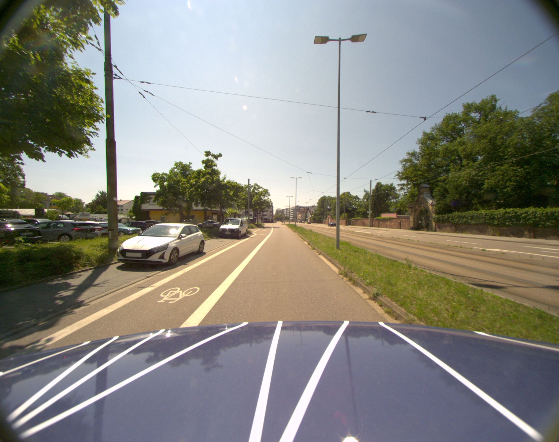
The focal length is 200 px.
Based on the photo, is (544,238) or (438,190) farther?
(438,190)

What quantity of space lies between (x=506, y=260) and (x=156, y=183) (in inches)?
1238

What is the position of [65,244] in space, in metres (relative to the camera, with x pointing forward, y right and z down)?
(11.48, -12.61, 1.23)

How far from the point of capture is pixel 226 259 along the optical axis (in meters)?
8.76

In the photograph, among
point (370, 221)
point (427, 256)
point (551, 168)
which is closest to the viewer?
point (427, 256)

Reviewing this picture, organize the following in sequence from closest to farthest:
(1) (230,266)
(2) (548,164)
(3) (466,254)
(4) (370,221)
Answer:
(1) (230,266)
(3) (466,254)
(2) (548,164)
(4) (370,221)

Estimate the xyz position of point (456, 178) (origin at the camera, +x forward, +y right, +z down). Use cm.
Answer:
(2404, 2157, -541)

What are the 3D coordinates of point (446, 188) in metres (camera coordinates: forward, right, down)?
(24.00, 20.24, -4.22)

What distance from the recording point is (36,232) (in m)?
10.9

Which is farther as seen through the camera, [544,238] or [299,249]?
[544,238]

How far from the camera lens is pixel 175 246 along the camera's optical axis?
7.31 metres

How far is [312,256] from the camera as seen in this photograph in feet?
28.6

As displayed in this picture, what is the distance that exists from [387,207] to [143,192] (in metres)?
79.2

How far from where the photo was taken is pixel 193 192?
2128cm

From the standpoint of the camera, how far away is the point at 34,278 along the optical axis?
491 centimetres

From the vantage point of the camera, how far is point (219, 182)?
67.6ft

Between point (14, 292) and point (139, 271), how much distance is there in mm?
2518

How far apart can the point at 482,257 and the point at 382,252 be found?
13.4ft

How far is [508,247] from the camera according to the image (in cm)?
1229

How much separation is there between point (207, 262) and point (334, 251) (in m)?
5.55

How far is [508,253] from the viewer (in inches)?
400

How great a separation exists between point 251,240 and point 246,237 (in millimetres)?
3030

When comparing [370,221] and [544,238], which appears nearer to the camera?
[544,238]
